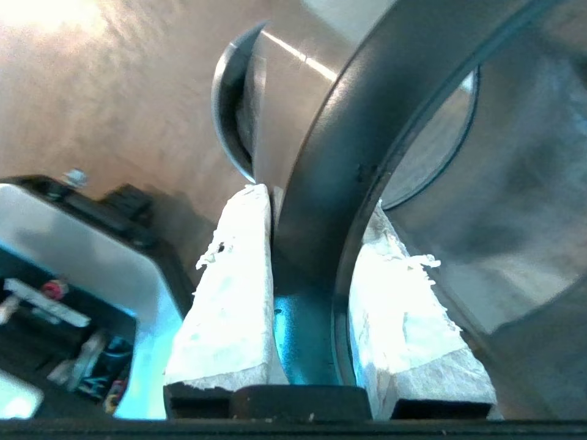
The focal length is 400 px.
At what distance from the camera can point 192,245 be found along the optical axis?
0.784 metres

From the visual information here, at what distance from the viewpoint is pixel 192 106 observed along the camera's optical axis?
722mm

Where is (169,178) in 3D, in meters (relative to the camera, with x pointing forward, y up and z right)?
(0.753, 0.080, -0.242)

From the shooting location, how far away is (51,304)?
56.6 centimetres

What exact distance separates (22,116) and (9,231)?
1.026 feet

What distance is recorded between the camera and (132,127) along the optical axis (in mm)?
732

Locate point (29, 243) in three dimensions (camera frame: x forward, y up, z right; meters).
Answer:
(0.541, -0.034, -0.378)

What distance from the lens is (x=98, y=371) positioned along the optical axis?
597mm

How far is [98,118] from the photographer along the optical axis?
2.390ft

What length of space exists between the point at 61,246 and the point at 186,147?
0.956ft

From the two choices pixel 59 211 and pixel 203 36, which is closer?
pixel 59 211

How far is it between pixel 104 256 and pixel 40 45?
44.8cm

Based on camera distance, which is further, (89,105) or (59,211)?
(89,105)

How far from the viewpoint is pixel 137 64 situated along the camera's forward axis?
706mm

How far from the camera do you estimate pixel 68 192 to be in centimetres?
58.0

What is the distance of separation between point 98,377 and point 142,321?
0.130m

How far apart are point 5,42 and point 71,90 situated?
0.145 metres

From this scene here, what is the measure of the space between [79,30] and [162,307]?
0.526 m

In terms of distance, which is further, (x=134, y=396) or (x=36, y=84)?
(x=36, y=84)

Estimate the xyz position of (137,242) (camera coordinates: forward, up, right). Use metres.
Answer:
(0.578, -0.035, -0.235)

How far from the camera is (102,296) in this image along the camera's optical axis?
22.07 inches
